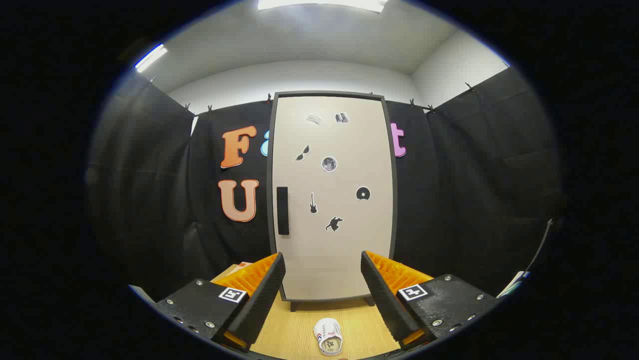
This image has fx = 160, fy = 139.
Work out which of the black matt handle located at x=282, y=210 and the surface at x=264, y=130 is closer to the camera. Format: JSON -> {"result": "black matt handle located at x=282, y=210"}
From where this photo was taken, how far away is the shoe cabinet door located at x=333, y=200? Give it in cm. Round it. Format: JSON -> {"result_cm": 42}
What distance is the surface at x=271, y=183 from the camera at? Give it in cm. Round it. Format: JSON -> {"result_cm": 41}
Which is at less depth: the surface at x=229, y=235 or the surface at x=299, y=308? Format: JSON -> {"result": "surface at x=299, y=308"}
